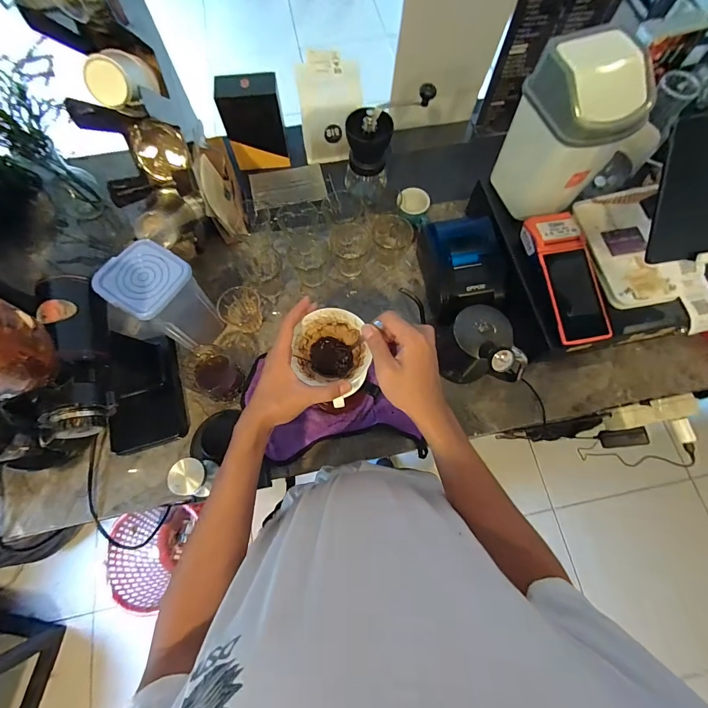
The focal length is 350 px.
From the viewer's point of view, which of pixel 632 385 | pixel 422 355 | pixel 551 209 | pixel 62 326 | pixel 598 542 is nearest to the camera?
pixel 422 355

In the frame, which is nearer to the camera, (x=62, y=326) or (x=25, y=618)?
(x=62, y=326)

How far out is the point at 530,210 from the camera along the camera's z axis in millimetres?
584

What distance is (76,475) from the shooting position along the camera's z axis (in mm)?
589

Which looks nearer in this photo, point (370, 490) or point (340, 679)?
point (340, 679)

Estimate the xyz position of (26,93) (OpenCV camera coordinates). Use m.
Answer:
(-0.540, -0.430, 0.571)

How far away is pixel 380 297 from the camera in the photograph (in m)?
0.697

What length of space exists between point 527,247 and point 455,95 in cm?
45.3

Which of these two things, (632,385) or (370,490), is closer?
(370,490)

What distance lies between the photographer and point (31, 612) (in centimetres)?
125.7

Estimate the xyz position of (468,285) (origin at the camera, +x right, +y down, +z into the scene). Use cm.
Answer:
(20.2, -12.2, 61.2)

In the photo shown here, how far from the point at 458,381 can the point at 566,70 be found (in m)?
0.458

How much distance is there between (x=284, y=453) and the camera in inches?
23.30

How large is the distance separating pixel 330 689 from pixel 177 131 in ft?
2.597

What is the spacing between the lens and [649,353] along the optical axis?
2.124 feet

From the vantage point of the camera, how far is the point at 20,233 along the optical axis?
758 mm

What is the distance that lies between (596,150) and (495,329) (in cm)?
28.6

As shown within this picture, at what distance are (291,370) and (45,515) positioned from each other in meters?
0.507

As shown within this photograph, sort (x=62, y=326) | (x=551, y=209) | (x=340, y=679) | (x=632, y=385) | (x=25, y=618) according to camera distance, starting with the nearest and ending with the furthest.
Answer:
(x=340, y=679) < (x=62, y=326) < (x=551, y=209) < (x=632, y=385) < (x=25, y=618)

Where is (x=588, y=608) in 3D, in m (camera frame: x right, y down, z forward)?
(0.209, 0.227, 0.309)

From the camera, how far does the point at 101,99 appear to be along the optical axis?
1.556 feet

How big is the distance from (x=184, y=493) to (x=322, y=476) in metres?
0.198

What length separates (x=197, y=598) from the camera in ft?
1.163
